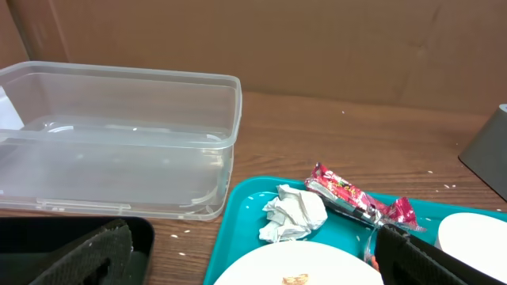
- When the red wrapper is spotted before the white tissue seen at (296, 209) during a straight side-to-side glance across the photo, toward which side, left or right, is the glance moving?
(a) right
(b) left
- (b)
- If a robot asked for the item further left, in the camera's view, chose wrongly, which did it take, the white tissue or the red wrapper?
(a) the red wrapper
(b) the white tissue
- (a)
